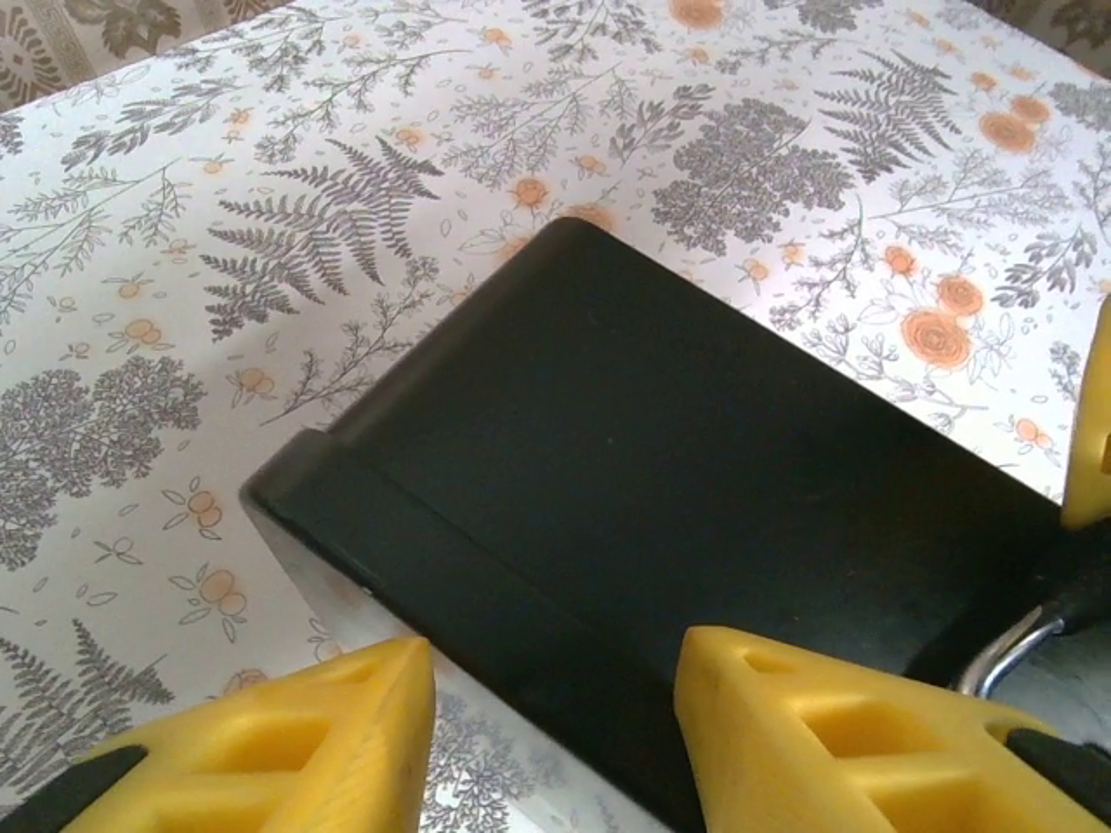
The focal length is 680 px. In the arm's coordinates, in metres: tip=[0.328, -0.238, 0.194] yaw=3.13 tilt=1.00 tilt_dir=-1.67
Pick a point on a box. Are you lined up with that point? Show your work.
Box: pixel (696, 469)
Going straight down, the gripper lands at: (574, 665)
Error right in the picture ≈ 0.022 m
Error up in the picture ≈ 0.032 m
Picture right, in the arm's axes = (cos(yaw), sin(yaw)) = (cos(3.13), sin(3.13)) = (-1.000, 0.012)
Picture up, in the arm's axes = (-sin(yaw), cos(yaw)) = (-0.012, -1.000)
Move = error right × picture right + error up × picture up = 0.022 × (-1.000, 0.012) + 0.032 × (-0.012, -1.000) = (-0.022, -0.032) m
Target = tip + move = (0.328, -0.238) + (-0.022, -0.032) = (0.306, -0.270) m
Length of the move = √((-0.022)² + (-0.032)²) = 0.039 m
Lined up (within 0.02 m)? 0.039 ≥ 0.02, so no
